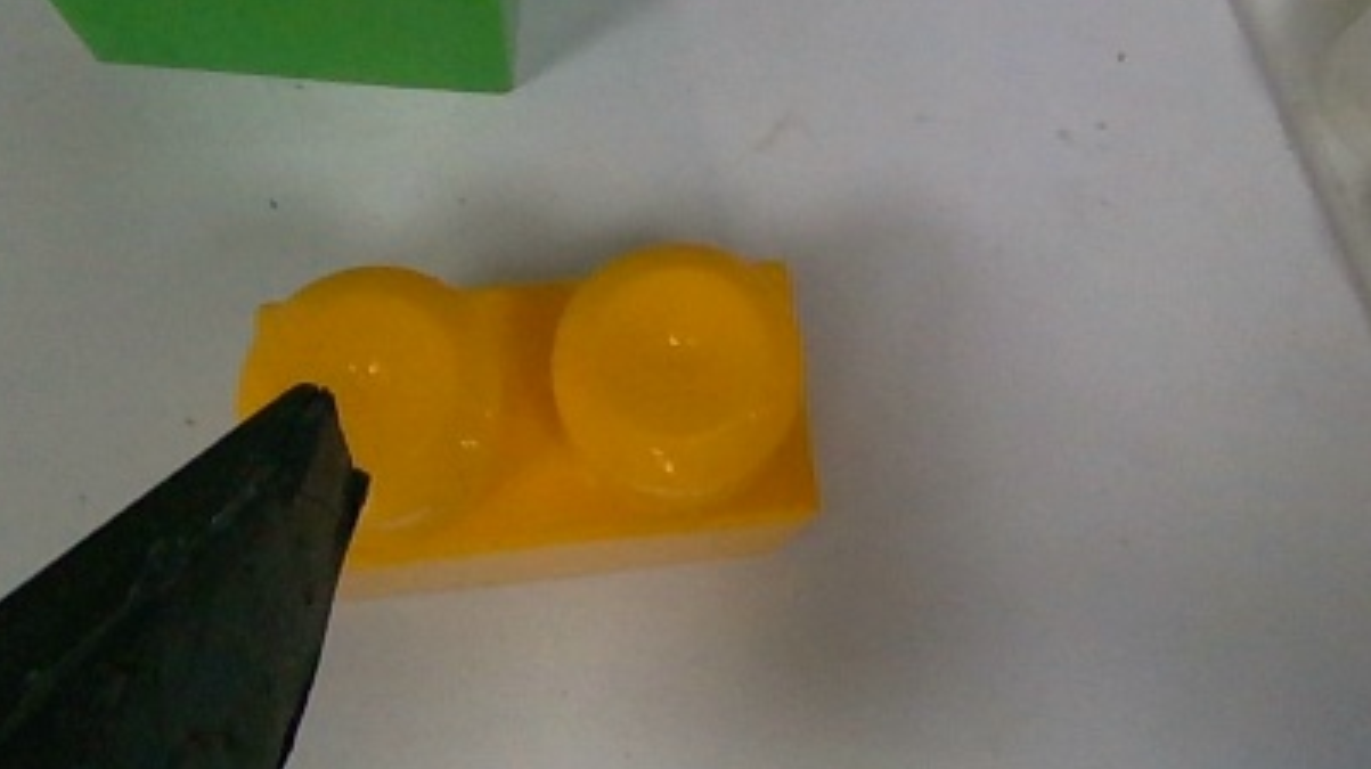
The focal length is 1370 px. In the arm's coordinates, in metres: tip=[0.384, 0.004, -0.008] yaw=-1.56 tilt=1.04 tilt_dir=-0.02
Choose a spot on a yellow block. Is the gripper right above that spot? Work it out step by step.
Yellow block: at (555, 415)
Spot straight below the gripper: (789, 676)
Offset right in the picture ≈ -0.031 m
Offset up in the picture ≈ 0.019 m
Picture right, in the arm's axes = (cos(yaw), sin(yaw)) = (cos(-1.56), sin(-1.56)) = (0.011, -1.000)
Picture up, in the arm's axes = (-sin(yaw), cos(yaw)) = (1.000, 0.011)
Move = offset right · picture right + offset up · picture up = -0.031 · (0.011, -1.000) + 0.019 · (1.000, 0.011) = (0.019, 0.031) m
Target = tip + move = (0.384, 0.004) + (0.019, 0.031) = (0.403, 0.035) m
Length of the move = √(0.019² + 0.031²) = 0.036 m
Lined up (within 0.02 m)? 0.036 ≥ 0.02, so no
